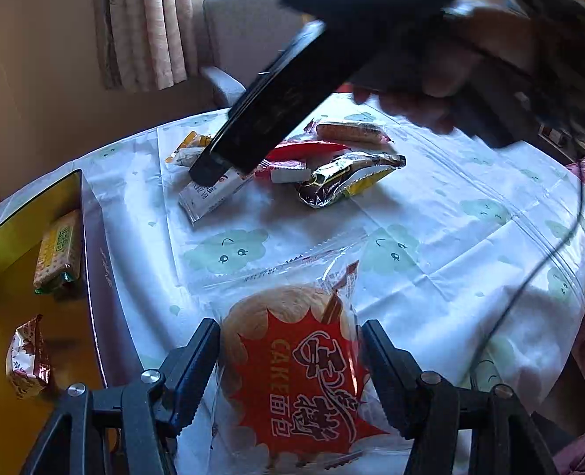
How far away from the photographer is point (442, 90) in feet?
0.287

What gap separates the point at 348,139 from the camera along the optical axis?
344mm

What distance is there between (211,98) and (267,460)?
1.387 metres

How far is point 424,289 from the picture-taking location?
17.6cm

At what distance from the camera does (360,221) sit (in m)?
0.229

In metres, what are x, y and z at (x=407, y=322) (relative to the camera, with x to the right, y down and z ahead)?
(0.075, 0.055, 0.158)

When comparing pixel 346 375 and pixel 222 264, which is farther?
pixel 222 264

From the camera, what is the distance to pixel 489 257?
0.195m

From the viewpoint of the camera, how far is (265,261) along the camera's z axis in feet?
0.650

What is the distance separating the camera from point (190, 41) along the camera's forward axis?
84.0cm

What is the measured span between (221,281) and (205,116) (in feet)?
1.152

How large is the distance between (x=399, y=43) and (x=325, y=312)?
0.340 ft

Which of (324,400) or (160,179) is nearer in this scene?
(324,400)

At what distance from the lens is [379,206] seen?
245 mm

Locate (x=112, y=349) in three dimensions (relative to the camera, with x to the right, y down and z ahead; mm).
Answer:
(-89, 54, 103)

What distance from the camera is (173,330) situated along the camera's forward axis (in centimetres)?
15.2

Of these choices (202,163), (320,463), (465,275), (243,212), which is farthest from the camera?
(243,212)

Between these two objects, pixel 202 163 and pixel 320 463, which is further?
pixel 202 163

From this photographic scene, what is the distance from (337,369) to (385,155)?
0.753 feet

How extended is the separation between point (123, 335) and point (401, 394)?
15.2 centimetres

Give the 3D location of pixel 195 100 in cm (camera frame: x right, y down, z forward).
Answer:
(-47.0, -67.9, 114.3)

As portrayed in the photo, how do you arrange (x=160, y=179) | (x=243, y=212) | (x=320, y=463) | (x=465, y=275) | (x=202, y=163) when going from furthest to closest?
(x=160, y=179) → (x=243, y=212) → (x=465, y=275) → (x=202, y=163) → (x=320, y=463)

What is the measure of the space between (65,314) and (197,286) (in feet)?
0.413
